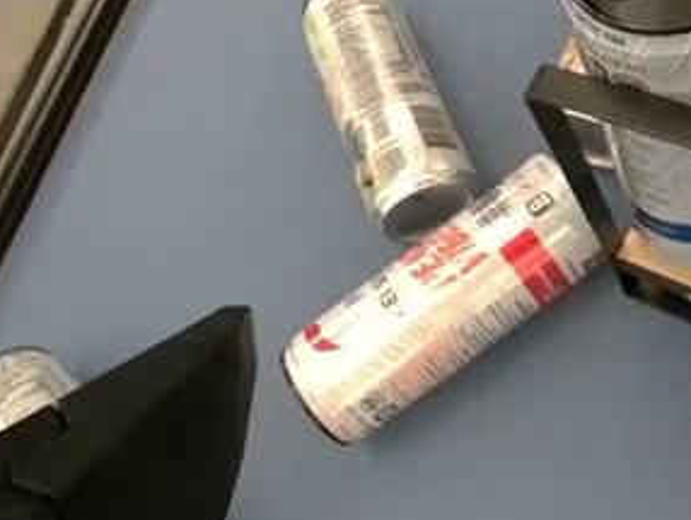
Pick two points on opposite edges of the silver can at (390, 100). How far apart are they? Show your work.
Physical size ≈ 5.3 cm
Opposite edges: (339, 124), (431, 82)
Size in pixels = √((431 − 339)² + (124 − 82)²) = 101 px
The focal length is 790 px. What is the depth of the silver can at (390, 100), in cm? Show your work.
Distance from the camera = focal length × physical size / size in pixels = 790 × 5.3 / 101 = 41.5 cm
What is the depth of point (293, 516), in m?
0.376
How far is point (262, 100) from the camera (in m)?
0.505
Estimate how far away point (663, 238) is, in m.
0.287
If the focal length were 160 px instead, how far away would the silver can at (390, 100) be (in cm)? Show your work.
Distance from the camera = focal length × physical size / size in pixels = 160 × 5.3 / 101 = 8.4 cm
